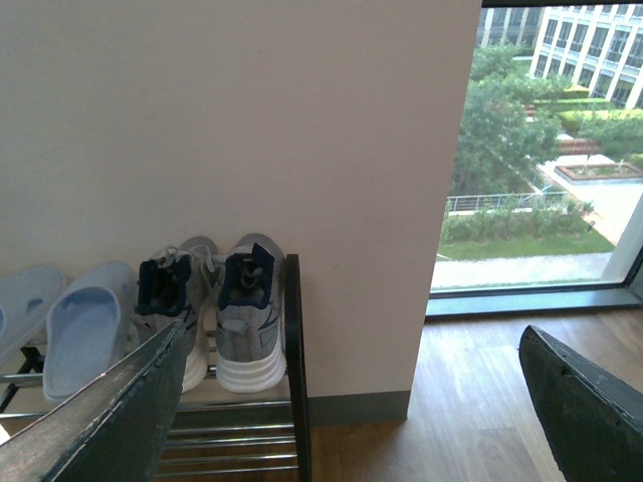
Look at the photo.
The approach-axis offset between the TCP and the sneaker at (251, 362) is 0.272 meters.
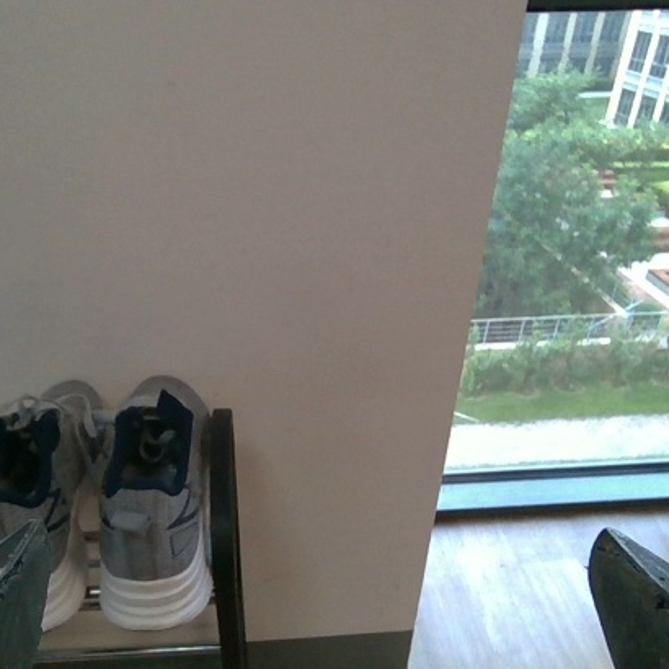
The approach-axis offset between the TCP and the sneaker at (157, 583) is 0.275 meters.
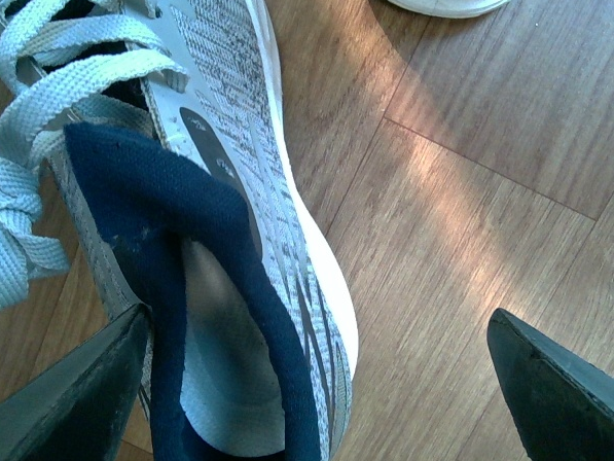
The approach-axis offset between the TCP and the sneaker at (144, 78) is 0.018 meters.
